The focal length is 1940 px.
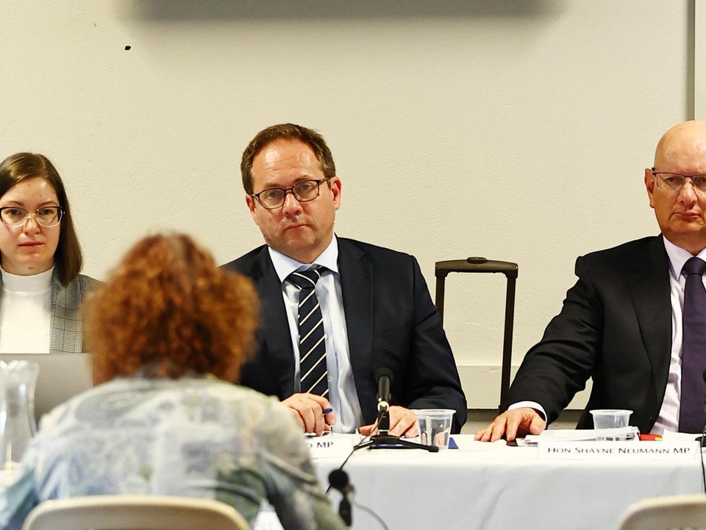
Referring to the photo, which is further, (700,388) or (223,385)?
(700,388)

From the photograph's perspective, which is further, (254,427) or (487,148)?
(487,148)

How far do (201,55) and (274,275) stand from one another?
2070mm

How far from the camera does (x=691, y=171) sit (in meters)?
5.77

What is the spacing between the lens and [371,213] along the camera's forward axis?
7.49 meters

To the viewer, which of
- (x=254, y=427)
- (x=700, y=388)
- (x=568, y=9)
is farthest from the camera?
(x=568, y=9)

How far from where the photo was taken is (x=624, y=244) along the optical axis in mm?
5924

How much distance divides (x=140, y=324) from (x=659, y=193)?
3.30 m

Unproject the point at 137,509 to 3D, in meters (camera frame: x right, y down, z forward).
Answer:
(-0.27, 0.31, 2.44)

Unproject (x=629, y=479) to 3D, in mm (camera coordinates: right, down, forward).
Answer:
(558, 432, 3911)

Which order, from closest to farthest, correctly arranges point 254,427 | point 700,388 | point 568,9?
point 254,427
point 700,388
point 568,9

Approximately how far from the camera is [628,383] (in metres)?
5.55

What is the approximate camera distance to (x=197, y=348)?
2816mm

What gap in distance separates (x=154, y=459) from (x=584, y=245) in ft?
16.3

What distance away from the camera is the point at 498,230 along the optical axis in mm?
7483

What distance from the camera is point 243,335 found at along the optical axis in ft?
9.61

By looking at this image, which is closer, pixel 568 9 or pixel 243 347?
pixel 243 347

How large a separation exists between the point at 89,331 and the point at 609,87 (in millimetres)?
4806

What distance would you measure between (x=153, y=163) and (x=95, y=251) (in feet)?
1.35

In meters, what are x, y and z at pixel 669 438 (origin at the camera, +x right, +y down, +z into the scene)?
(0.74, 0.41, 4.54)

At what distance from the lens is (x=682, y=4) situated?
24.2 feet

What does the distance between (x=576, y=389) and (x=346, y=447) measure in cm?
159

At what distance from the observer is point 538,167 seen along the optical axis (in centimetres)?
746
